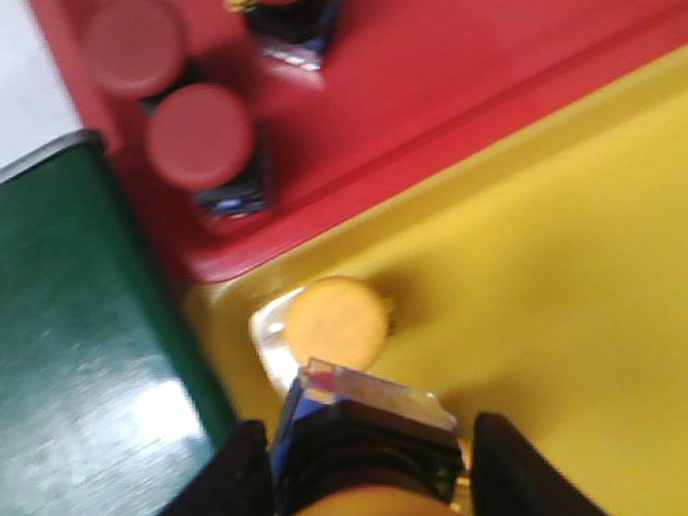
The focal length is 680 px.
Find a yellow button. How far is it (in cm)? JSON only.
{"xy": [337, 318], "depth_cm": 24.7}
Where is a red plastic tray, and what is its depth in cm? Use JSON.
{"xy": [445, 60], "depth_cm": 32.8}
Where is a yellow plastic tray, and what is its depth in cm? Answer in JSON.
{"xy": [598, 281], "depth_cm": 32.0}
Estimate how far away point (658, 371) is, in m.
0.317
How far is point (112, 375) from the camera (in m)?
0.255
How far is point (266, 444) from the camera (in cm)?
10.3
